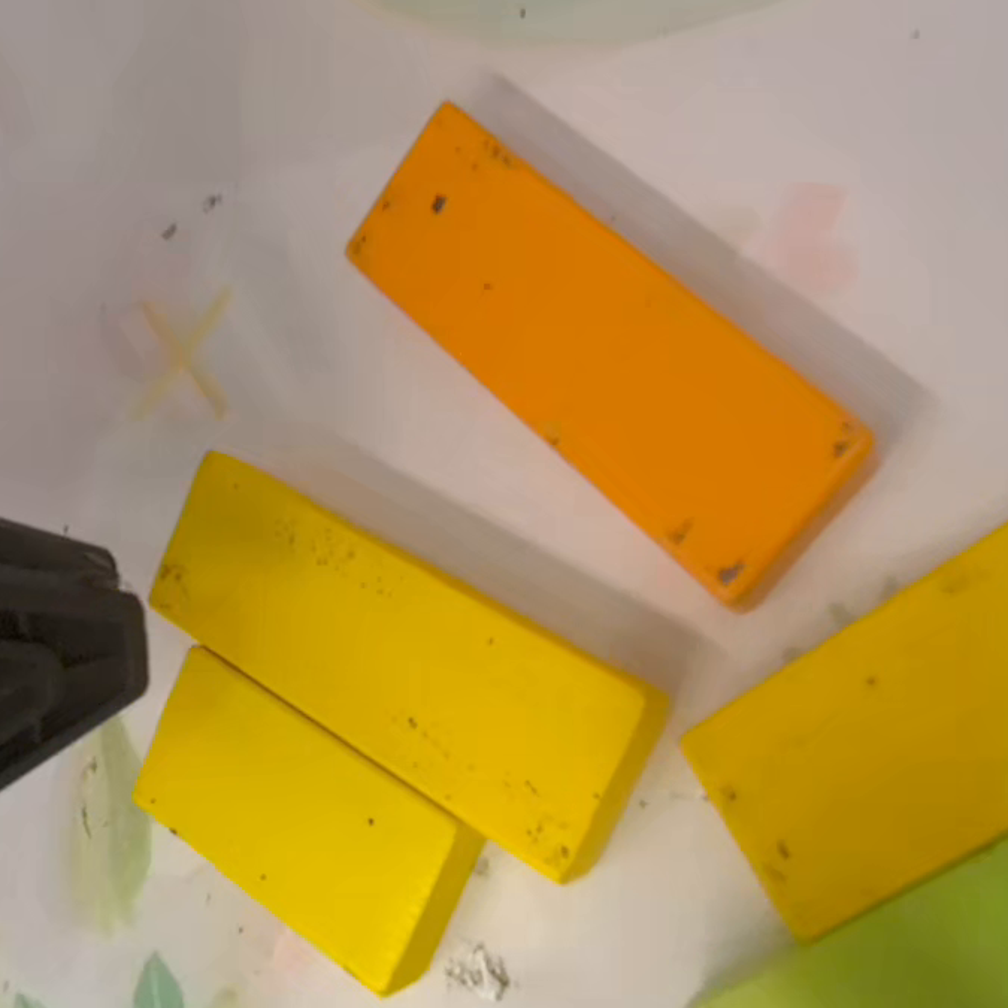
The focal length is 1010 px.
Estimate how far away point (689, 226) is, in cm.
15.7
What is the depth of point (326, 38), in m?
0.19
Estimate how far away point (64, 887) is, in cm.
21.1
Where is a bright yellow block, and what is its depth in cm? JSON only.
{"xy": [296, 814], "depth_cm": 16.8}
